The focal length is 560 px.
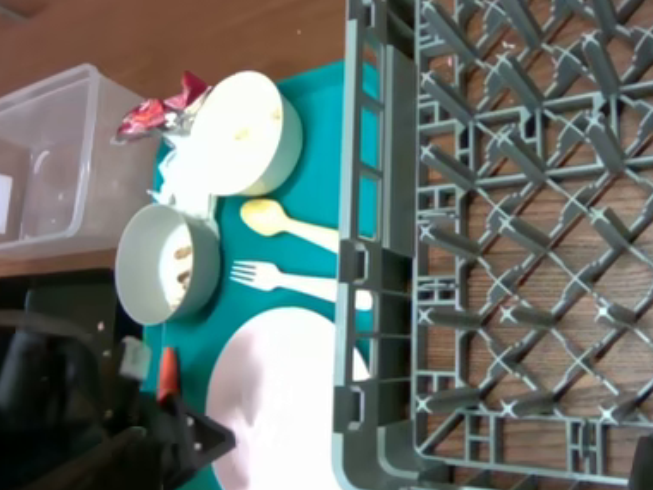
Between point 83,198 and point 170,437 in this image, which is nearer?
point 170,437

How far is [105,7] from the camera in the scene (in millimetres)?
819

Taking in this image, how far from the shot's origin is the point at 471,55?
0.428m

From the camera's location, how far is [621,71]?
1.198 ft

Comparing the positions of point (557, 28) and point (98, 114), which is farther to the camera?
point (98, 114)

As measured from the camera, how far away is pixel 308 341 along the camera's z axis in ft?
1.575

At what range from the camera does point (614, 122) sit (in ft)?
1.168

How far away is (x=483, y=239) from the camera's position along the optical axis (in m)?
0.399

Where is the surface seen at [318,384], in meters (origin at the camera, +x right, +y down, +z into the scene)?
(-0.005, 0.118, 0.476)

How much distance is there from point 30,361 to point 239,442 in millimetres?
219

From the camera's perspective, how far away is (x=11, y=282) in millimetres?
780

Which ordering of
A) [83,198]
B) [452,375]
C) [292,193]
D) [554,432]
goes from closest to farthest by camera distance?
[554,432], [452,375], [292,193], [83,198]

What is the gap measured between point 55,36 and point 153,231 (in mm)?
464

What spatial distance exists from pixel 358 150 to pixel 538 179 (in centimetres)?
12.9

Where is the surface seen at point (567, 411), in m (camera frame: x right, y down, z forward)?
(0.160, 0.111, 0.350)

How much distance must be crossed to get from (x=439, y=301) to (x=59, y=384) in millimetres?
256

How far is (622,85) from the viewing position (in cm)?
35.7

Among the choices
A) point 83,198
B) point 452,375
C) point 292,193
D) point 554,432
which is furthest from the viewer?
point 83,198

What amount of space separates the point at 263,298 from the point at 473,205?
223mm

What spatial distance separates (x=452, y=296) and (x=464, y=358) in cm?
4.7

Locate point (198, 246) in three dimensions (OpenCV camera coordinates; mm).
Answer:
(-119, 2, 549)

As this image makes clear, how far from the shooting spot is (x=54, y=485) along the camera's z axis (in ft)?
0.245

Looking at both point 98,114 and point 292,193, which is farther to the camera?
point 98,114
